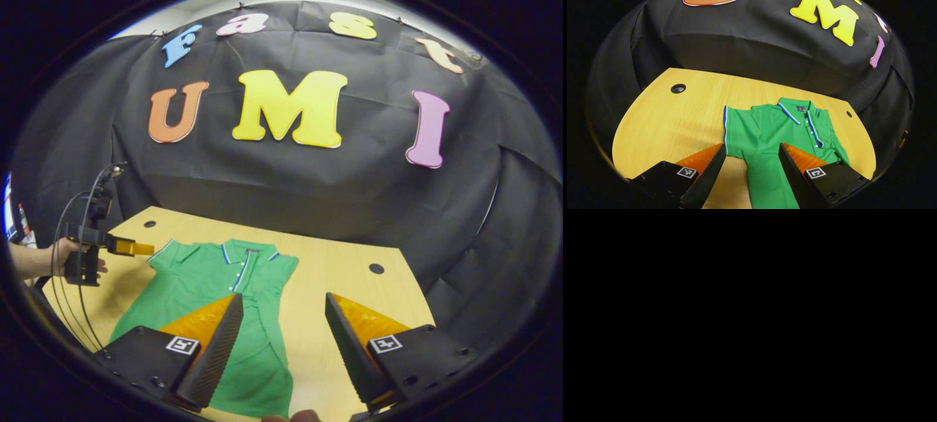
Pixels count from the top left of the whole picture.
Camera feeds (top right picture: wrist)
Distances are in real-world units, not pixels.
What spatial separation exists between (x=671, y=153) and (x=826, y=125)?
1.435 feet

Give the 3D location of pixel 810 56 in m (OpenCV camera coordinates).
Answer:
(0.222, -0.205, 0.341)

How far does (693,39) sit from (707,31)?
0.202 feet

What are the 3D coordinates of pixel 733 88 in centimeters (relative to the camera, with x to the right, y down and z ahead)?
(-6.2, -5.9, 35.3)

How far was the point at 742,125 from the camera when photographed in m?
0.248

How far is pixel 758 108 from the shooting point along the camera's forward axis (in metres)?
0.300

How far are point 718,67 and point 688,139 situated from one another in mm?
308

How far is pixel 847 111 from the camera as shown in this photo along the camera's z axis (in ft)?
1.423

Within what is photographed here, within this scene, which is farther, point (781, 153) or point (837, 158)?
point (837, 158)

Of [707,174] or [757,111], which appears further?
[757,111]

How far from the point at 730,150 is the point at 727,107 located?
0.393 ft

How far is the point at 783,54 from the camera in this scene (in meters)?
0.343

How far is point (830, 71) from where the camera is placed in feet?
1.278

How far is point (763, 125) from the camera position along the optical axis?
0.861ft

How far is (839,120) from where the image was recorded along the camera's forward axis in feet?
1.162

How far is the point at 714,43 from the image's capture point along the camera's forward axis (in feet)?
1.008

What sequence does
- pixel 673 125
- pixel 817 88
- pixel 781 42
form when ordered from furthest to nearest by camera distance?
pixel 817 88 → pixel 781 42 → pixel 673 125

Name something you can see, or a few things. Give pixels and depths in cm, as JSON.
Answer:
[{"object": "wooden worktop", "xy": [673, 120], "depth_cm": 21.0}, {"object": "green shirt", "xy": [769, 137], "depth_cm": 24.0}]
